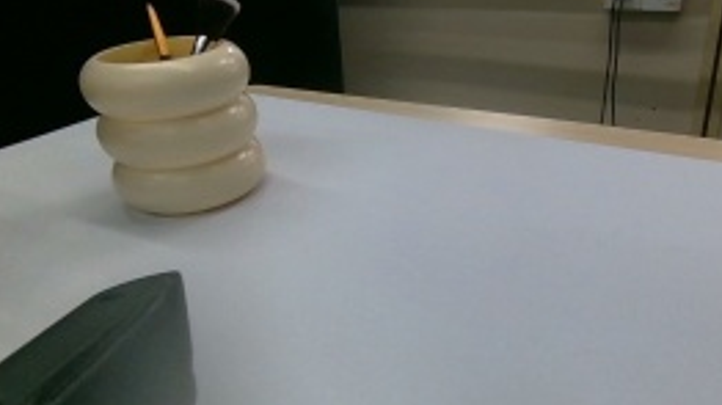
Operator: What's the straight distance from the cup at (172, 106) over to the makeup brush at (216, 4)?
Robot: 0.084 metres.
